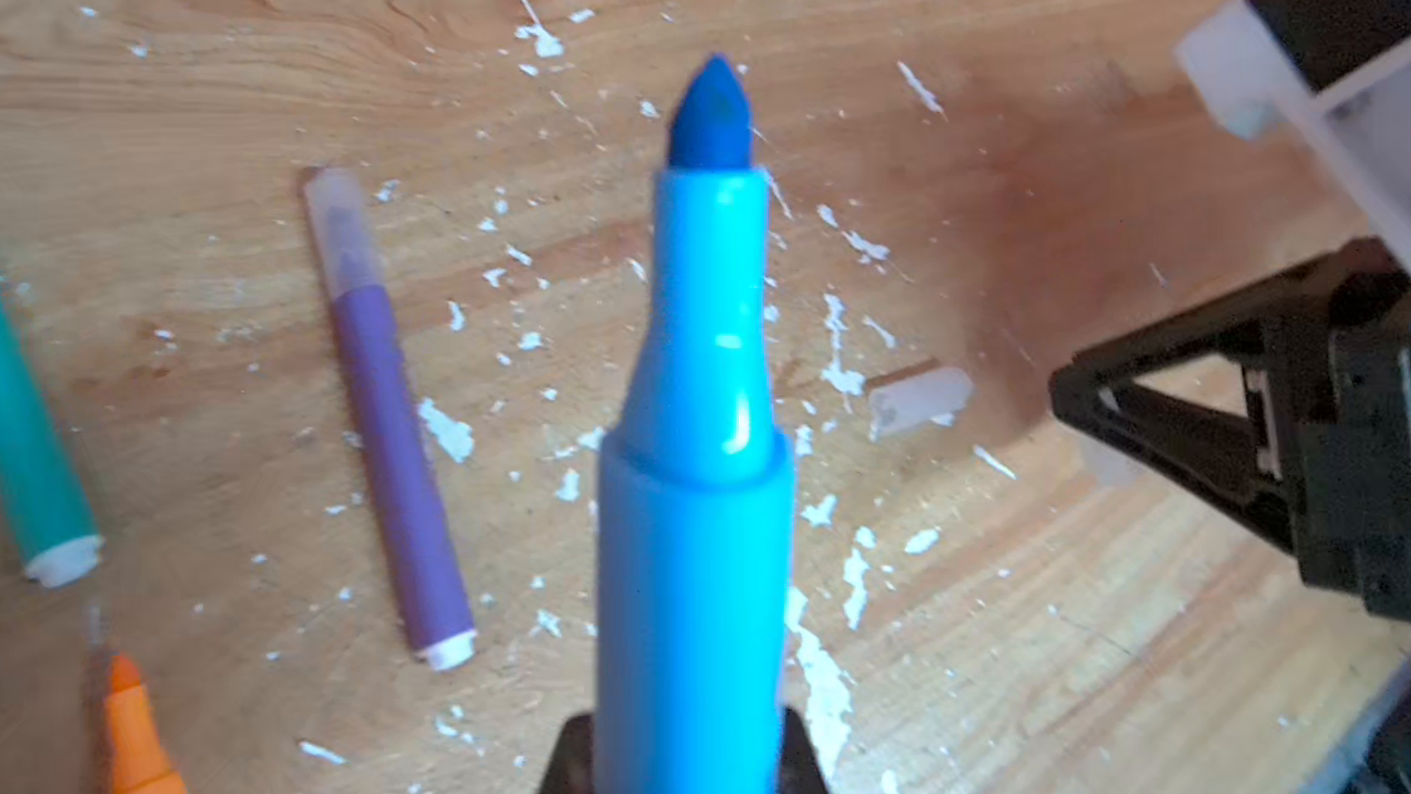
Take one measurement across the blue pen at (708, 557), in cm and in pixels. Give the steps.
Actual span ~ 1.4 cm
Opposite edges: (597, 556), (789, 559)
Apparent span = sqrt((789 - 597)**2 + (559 - 556)**2) = 192 px
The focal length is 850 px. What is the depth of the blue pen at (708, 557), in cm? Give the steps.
Distance from the camera = focal length * actual span / apparent span = 850 * 1.4 / 192 = 6.2 cm
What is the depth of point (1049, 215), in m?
0.385
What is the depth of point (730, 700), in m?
0.061
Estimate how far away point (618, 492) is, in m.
0.060
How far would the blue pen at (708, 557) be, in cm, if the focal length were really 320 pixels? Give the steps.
Distance from the camera = focal length * actual span / apparent span = 320 * 1.4 / 192 = 2.3 cm
